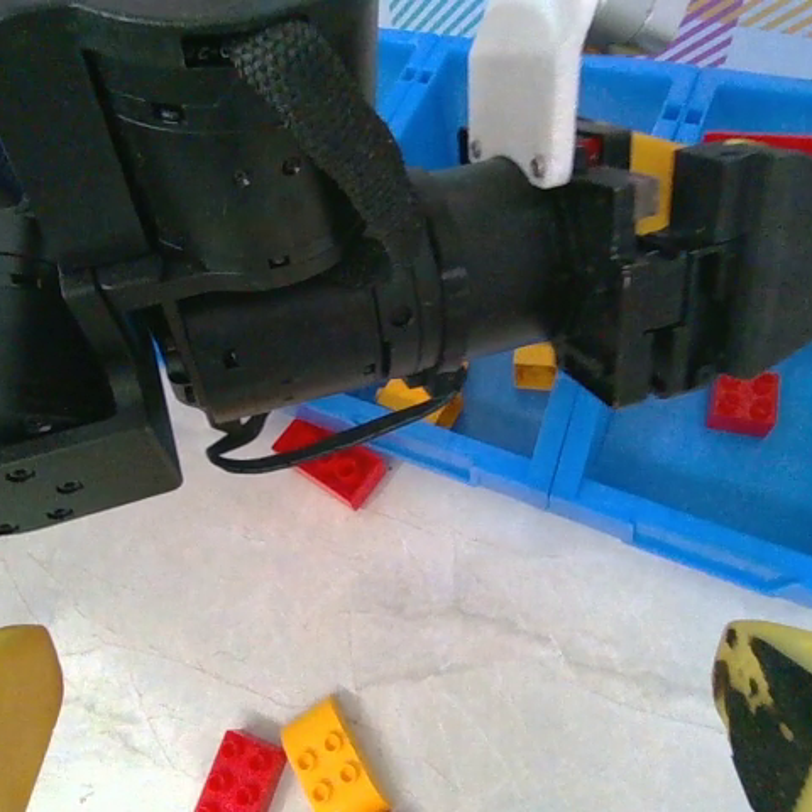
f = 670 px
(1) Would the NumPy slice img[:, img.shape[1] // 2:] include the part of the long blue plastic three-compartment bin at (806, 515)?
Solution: yes
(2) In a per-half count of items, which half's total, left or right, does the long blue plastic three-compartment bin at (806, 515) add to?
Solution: right
